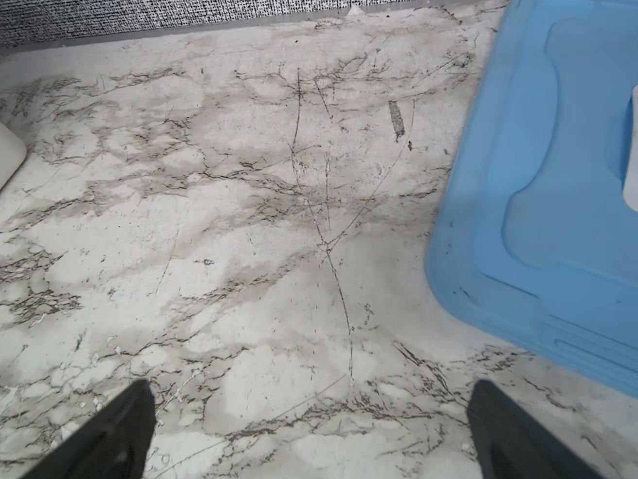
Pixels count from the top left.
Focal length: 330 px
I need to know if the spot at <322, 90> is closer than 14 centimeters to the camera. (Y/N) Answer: N
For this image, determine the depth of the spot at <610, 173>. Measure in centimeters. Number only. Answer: 23.7
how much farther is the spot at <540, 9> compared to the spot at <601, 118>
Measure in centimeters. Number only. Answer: 4.6
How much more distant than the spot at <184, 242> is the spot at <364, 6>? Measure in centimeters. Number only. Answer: 9.7
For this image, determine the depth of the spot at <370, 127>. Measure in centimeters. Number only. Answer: 29.9
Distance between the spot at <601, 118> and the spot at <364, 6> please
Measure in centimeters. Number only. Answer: 27.4
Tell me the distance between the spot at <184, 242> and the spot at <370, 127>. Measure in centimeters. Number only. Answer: 19.3
